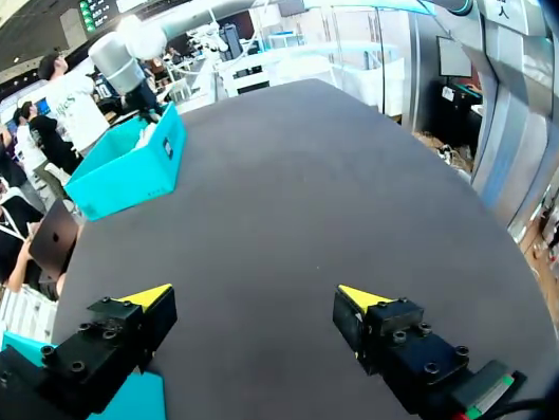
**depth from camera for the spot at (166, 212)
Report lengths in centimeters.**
Along the camera's viewing axis, the spot at (166, 212) is 44.9 cm out.

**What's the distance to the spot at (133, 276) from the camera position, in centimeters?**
Looking through the camera, the spot at (133, 276) is about 33.9 cm away.

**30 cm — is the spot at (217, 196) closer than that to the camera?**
no

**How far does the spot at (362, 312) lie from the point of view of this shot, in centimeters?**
The distance from the camera to the spot at (362, 312) is 8.1 cm.

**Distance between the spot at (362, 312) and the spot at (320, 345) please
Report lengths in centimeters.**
The distance from the spot at (362, 312) to the spot at (320, 345) is 19.8 cm.

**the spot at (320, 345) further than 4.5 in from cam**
yes

